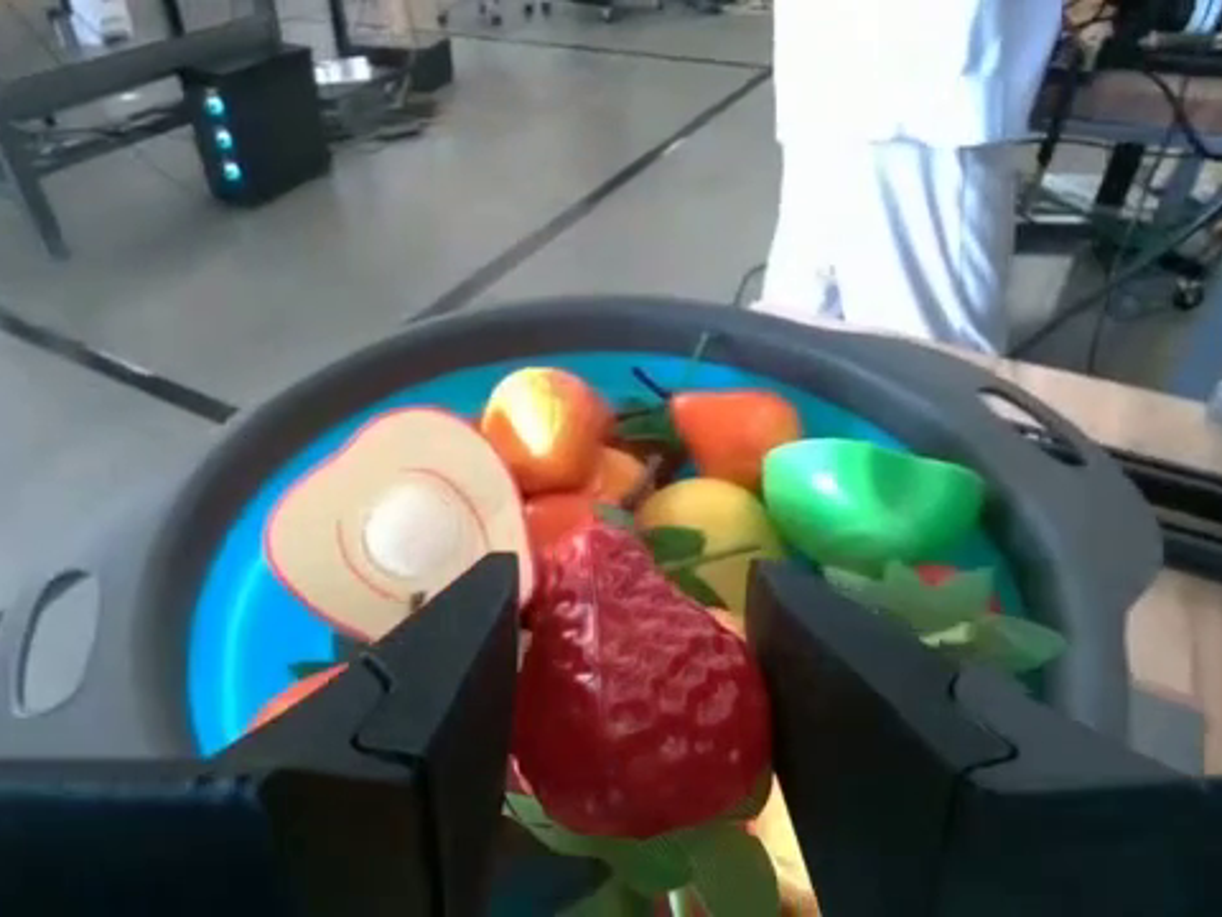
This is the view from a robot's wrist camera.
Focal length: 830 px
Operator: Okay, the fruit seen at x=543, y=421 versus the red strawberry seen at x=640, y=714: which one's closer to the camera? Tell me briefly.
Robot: The red strawberry, by the look of it.
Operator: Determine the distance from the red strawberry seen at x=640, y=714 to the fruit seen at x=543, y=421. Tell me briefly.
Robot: ~11.9 centimetres
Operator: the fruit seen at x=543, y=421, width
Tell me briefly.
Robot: Close to 3.0 centimetres.
